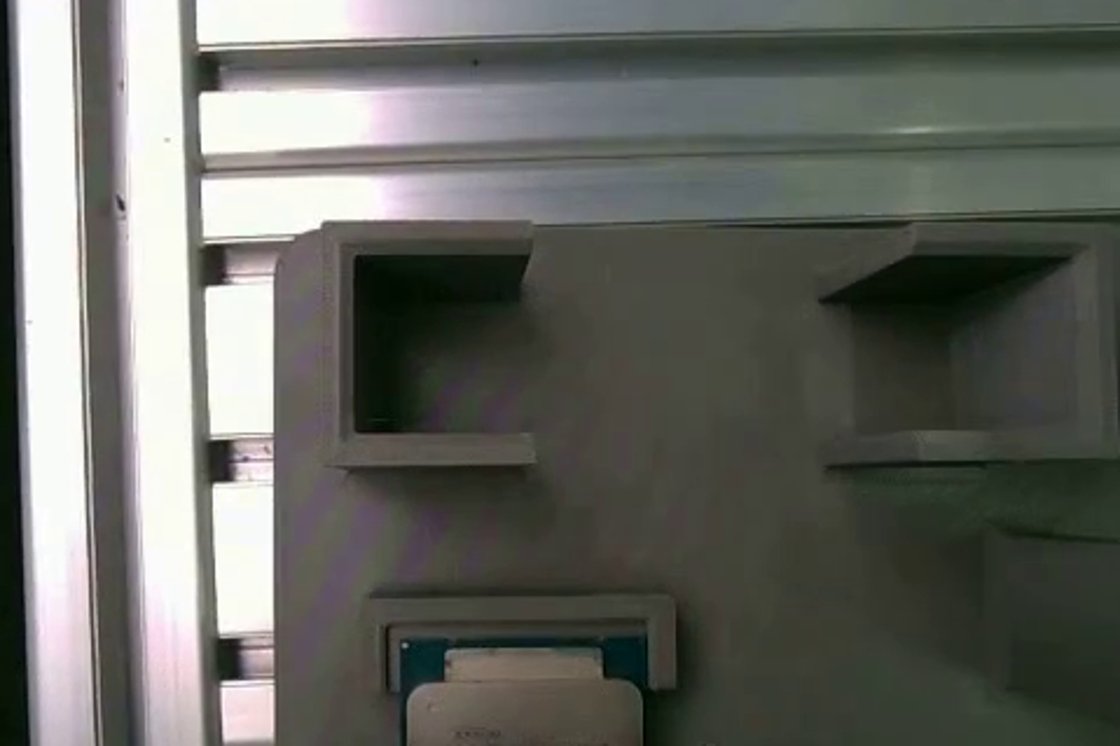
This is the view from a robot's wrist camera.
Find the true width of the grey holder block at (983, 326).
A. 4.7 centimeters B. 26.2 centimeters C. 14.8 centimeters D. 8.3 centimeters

A. 4.7 centimeters

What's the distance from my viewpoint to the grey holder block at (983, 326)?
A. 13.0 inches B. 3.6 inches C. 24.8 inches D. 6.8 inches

D. 6.8 inches

